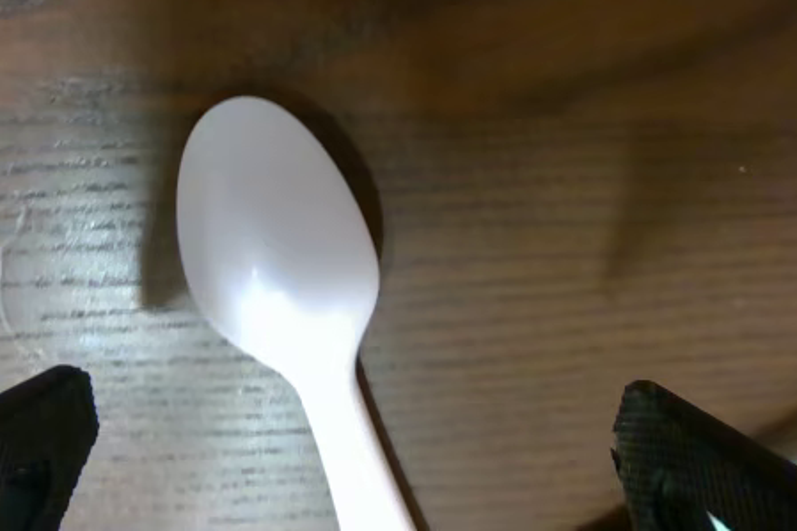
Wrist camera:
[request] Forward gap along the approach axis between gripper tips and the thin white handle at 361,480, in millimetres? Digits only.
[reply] 20
